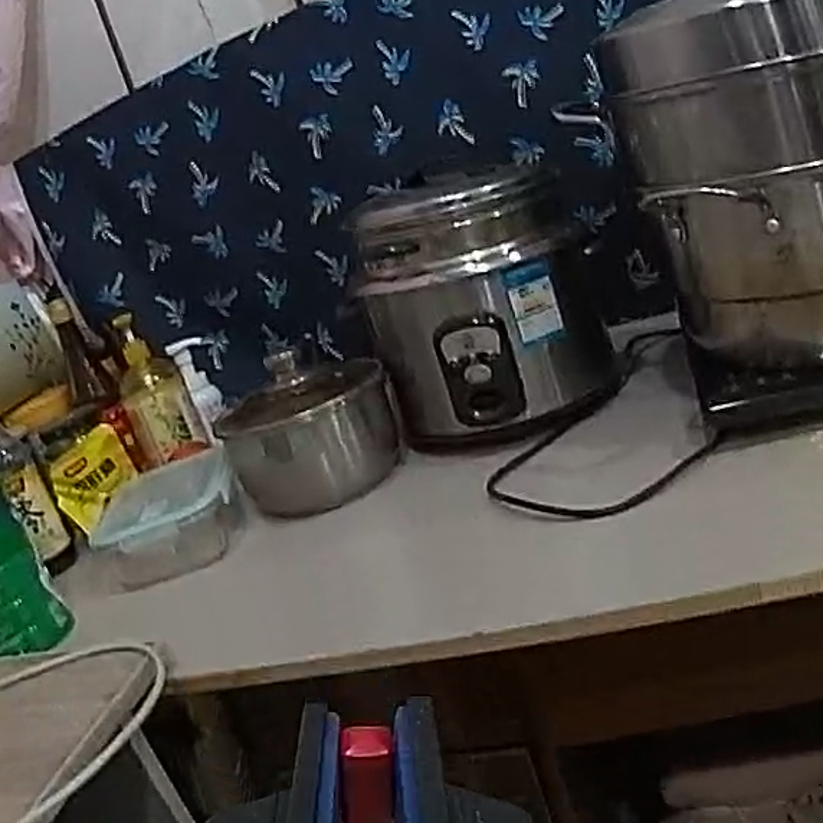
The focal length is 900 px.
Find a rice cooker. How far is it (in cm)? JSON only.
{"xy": [472, 289], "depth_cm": 81.2}
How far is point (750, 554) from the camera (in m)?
0.562
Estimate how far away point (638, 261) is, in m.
1.028
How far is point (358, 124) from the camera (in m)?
1.029
